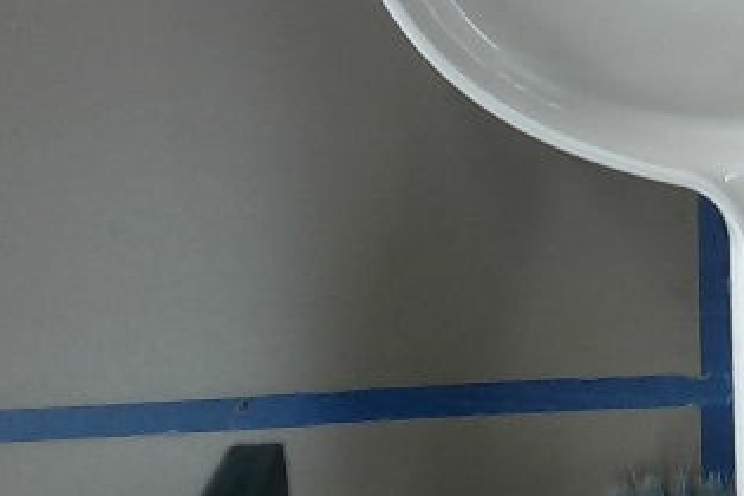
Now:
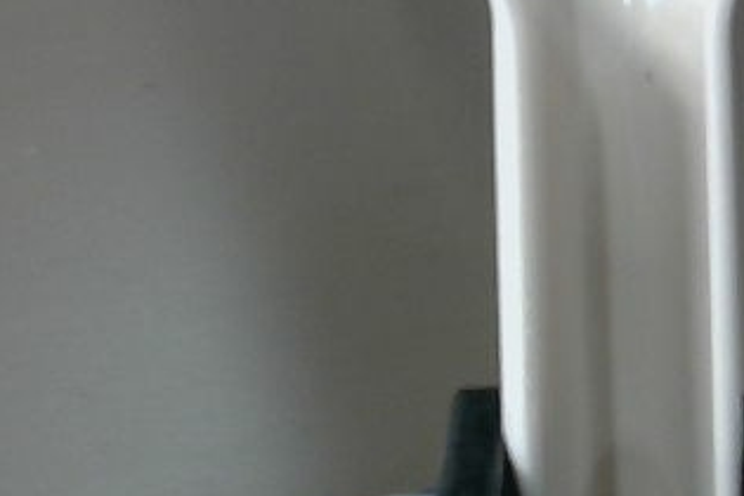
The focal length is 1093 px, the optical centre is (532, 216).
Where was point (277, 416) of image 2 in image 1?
[292, 288]
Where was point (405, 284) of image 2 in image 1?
[439, 184]
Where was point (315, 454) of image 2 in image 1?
[321, 332]
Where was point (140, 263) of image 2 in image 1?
[191, 115]
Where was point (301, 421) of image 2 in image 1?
[314, 297]
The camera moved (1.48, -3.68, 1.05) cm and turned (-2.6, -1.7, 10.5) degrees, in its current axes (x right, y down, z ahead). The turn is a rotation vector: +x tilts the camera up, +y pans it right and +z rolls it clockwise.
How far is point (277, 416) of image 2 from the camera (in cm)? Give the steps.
Same point in image 1: (292, 288)
Lens distortion: small
Without the rotation = (292, 288) rotated by (2.6, 1.7, -10.5) degrees = (339, 277)
Parallax in y = 277 - 416 = -139 px
Pixels from centre = 277 - 216 = 61 px
Depth = (focal length × move down - pixels from centre × move ahead) / parallax = (1093 × (-3.68) - 61 × 1.05) / (-139) = (-4022.24 - 64.05) / (-139) = -4086.29 / (-139) = 29.4 cm
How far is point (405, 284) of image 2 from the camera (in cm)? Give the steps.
Same point in image 1: (439, 184)
Lens distortion: small
Without the rotation = (439, 184) rotated by (2.6, 1.7, -10.5) degrees = (462, 149)
Parallax in y = 149 - 284 = -135 px
Pixels from centre = 149 - 216 = -67 px
Depth = (focal length × move down - pixels from centre × move ahead) / parallax = (1093 × (-3.68) - (-67) × 1.05) / (-135) = (-4022.24 - (-70.35)) / (-135) = -3951.89 / (-135) = 29.3 cm
